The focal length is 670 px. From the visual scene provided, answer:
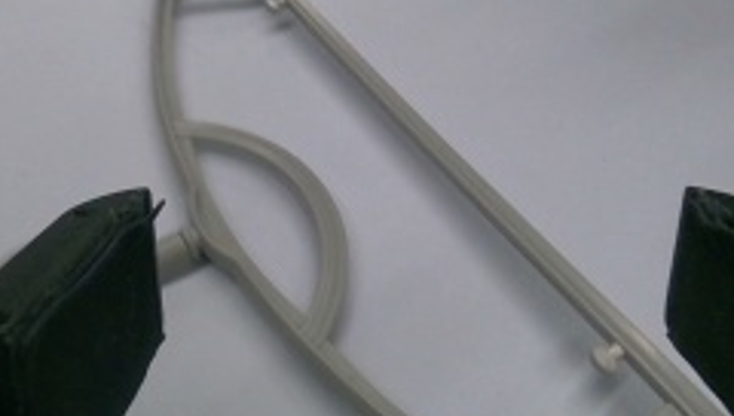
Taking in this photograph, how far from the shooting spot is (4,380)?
62 mm

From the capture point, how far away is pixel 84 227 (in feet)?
0.269

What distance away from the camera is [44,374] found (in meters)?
0.065

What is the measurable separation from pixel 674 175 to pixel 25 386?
0.909ft

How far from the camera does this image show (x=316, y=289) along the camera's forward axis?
23.3cm

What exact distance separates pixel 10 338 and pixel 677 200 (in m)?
0.269

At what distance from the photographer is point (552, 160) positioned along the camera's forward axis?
0.943 ft

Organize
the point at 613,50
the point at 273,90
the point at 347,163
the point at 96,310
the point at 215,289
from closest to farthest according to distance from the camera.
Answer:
the point at 96,310 < the point at 215,289 < the point at 347,163 < the point at 273,90 < the point at 613,50

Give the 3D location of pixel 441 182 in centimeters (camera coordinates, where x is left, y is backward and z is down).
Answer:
(-3.1, -27.5, -1.1)

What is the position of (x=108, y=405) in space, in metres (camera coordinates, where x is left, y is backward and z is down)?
(0.031, -0.080, 0.024)

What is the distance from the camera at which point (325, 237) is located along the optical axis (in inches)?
9.75

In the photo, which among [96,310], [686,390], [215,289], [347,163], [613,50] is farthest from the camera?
[613,50]

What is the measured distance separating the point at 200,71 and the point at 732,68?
263 millimetres

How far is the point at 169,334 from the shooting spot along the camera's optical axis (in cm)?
22.5

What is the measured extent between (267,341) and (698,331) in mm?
158

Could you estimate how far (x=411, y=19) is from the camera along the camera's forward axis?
34.9cm

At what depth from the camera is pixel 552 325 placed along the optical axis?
0.235 metres

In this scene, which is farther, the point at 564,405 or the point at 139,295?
the point at 564,405

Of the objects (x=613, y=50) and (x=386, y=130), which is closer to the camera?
(x=386, y=130)

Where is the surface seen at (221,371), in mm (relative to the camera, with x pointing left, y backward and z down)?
(48, -218, 53)

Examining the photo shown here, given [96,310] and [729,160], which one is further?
[729,160]

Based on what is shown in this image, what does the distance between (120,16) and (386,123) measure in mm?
157

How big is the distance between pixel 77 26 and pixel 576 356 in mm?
281
